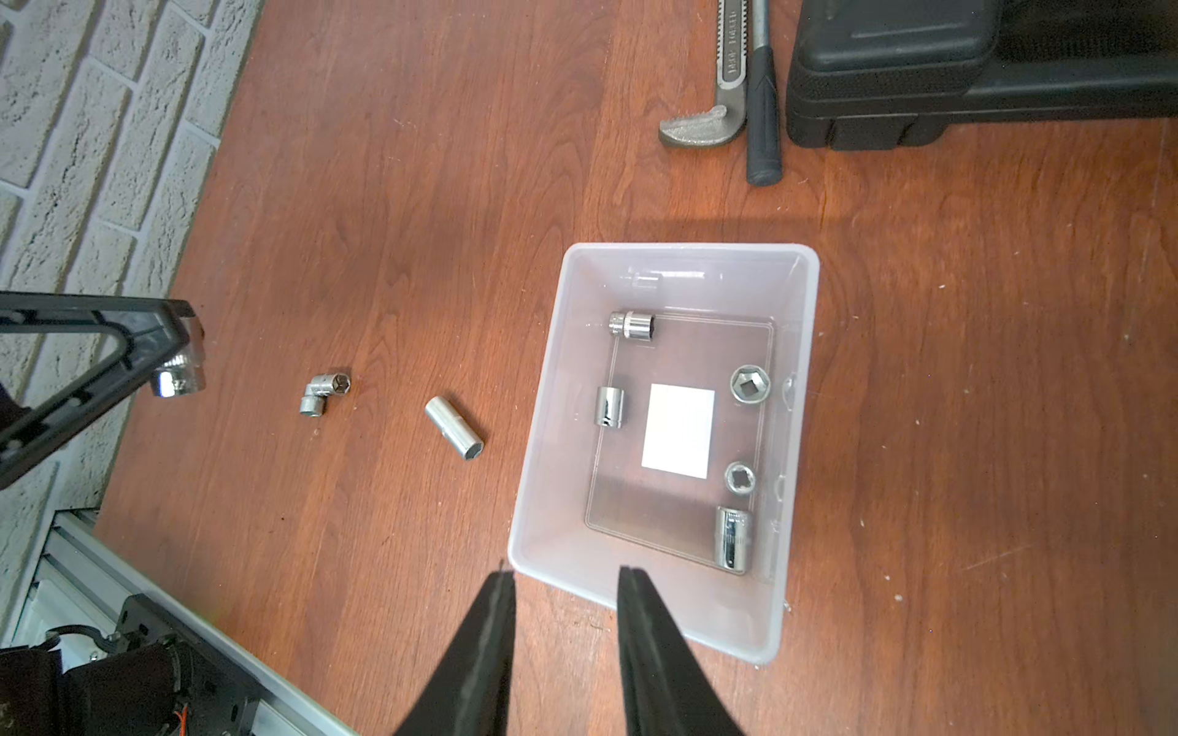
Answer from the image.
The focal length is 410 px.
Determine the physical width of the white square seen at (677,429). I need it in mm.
36 millimetres
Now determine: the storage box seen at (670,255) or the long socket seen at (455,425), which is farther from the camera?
The long socket
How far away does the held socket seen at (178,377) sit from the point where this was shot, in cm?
15.2 centimetres
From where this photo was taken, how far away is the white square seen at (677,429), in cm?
23.4 centimetres
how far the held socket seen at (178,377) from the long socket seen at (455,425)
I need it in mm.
149 millimetres
